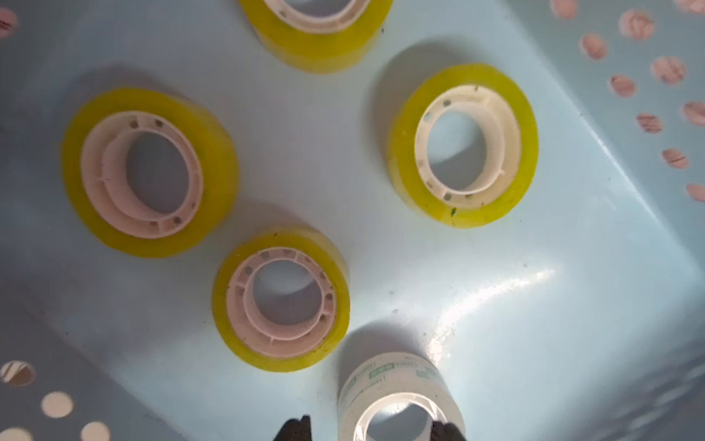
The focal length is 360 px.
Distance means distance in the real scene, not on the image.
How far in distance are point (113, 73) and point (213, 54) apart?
0.033 m

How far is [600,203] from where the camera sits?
13.7 cm

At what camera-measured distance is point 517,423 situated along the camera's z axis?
15.0 cm

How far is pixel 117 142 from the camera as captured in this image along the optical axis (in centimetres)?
12.1

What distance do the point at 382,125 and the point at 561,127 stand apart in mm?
67

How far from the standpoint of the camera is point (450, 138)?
0.430 feet

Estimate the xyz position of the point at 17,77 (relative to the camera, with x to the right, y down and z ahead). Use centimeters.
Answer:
(-10.6, -4.2, 12.4)

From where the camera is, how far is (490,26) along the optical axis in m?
0.126

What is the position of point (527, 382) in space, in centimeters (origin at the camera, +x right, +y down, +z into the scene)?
(7.4, 6.4, 14.7)

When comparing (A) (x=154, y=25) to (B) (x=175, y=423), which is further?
(B) (x=175, y=423)

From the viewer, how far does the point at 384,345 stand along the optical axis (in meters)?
0.143

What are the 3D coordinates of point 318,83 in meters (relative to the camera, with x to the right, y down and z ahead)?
(-0.011, -0.044, 0.128)

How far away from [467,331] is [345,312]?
0.052 meters

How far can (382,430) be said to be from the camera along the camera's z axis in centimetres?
14.7

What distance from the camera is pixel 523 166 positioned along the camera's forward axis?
0.386 feet

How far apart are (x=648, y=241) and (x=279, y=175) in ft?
0.484

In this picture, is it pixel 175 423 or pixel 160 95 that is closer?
pixel 160 95

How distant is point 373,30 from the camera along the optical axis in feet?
0.366

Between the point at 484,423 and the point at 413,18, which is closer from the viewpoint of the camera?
the point at 413,18

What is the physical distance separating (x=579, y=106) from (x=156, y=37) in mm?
147

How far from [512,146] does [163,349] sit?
0.471ft
